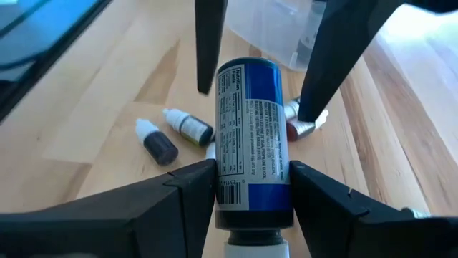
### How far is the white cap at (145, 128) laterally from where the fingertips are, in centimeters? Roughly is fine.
Estimate: 8 centimeters left.

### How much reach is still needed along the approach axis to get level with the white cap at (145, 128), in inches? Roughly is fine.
Looks like 3 inches.

